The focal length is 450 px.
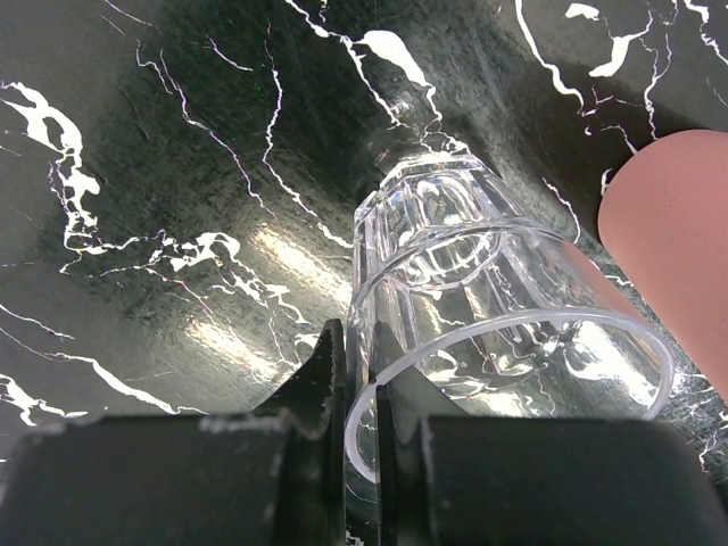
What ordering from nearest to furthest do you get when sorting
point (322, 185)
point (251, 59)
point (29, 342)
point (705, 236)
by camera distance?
point (705, 236), point (251, 59), point (322, 185), point (29, 342)

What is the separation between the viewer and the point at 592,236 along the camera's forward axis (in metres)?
0.193

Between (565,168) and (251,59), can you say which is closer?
(251,59)

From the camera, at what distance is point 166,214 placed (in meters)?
0.178

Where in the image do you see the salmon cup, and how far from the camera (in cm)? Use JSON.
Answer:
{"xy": [671, 251], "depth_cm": 13.8}

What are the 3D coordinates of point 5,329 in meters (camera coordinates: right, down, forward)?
(-0.166, 0.023, 0.201)

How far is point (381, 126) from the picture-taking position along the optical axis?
0.165 metres

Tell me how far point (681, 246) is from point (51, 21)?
0.210 m

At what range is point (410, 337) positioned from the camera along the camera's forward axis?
3.76 inches

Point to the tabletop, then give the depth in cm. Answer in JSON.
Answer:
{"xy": [137, 229], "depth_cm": 18.0}

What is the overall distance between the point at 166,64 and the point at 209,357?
130 millimetres

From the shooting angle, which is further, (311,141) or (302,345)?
(302,345)

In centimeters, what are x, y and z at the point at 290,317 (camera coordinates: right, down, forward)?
(-3.6, 1.9, 20.7)

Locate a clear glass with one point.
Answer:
(502,307)

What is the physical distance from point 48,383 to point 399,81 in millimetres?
218

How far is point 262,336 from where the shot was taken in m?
0.211

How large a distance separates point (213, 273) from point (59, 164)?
6.9cm

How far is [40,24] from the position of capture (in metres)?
0.142

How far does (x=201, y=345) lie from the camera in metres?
0.212

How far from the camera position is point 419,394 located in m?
0.087
